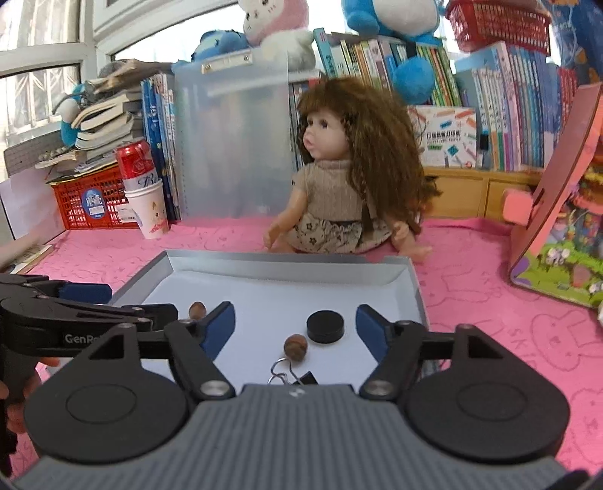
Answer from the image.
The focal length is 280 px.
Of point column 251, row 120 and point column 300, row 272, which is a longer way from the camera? Point column 251, row 120
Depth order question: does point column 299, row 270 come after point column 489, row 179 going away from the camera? No
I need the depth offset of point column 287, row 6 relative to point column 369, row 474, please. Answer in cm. About 36.4 cm
